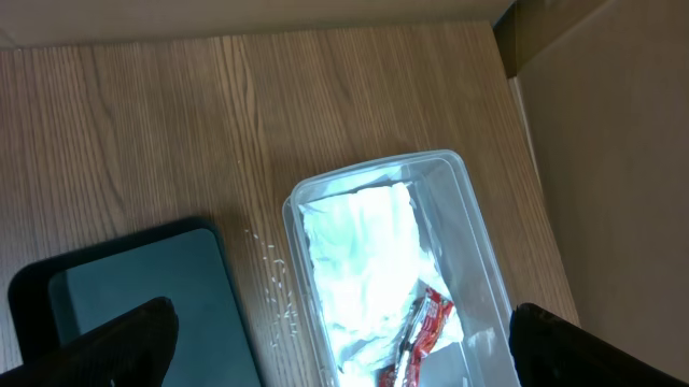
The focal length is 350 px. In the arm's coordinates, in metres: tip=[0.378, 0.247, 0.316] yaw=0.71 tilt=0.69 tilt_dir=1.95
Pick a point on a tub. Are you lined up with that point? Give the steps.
Tub: at (474, 216)
Going straight down, the gripper lands at: (271, 275)
Error right in the picture ≈ 0.198 m
Error up in the picture ≈ 0.063 m
Picture right, in the arm's axes = (cos(yaw), sin(yaw)) = (cos(0.71), sin(0.71)) = (0.758, 0.652)
Picture up, in the arm's axes = (-sin(yaw), cos(yaw)) = (-0.652, 0.758)
Move = error right × picture right + error up × picture up = 0.198 × (0.758, 0.652) + 0.063 × (-0.652, 0.758) = (0.109, 0.177) m
New position = tip + move = (0.378, 0.247) + (0.109, 0.177) = (0.487, 0.424) m
Length of the move = √(0.109² + 0.177²) = 0.208 m
Lined up (within 0.02 m)? 0.208 ≥ 0.02, so no
